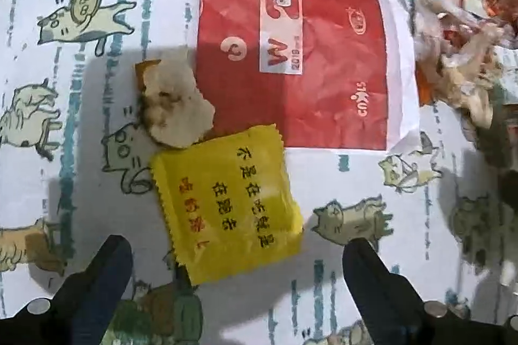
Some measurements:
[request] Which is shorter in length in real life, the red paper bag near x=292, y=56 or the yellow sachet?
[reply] the yellow sachet
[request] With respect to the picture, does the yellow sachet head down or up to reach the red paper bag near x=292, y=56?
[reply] up
